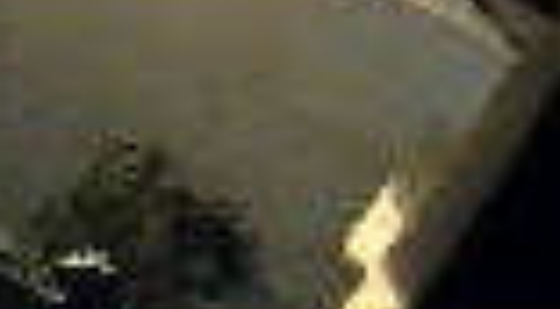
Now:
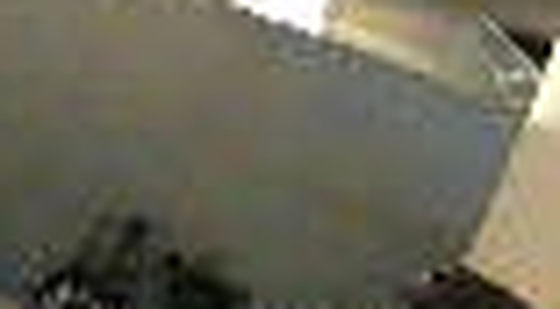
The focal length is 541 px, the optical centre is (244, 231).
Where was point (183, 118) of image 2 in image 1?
[214, 44]
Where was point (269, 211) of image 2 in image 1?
[293, 154]
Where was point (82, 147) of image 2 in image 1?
[95, 64]
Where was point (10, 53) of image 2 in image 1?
out of view
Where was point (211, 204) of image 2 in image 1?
[232, 140]
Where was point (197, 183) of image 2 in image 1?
[220, 116]
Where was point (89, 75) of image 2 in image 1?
out of view
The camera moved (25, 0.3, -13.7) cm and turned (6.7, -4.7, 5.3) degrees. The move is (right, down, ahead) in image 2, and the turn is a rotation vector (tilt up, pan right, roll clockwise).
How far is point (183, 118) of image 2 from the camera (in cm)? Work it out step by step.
Match in image 1: (214, 44)
Lens distortion: too large to triangulate
Estimated depth ≈ 218.1 cm
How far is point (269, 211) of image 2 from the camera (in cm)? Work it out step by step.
Match in image 1: (293, 154)
Lens distortion: small
With the camera's turn undone = (293, 154) rotated by (-6.7, 4.7, -5.3) degrees = (333, 211)
Parallax in x = 333 - 269 = 64 px
Pixels from centre = 333 - 244 = 89 px
Depth = (focal length * move right - pixels from centre * move ahead) / parallax = (541 * 25 - 89 * (-13.7)) / 64 = (13525 - (-1219.3)) / 64 = 14744.3 / 64 = 230.4 cm
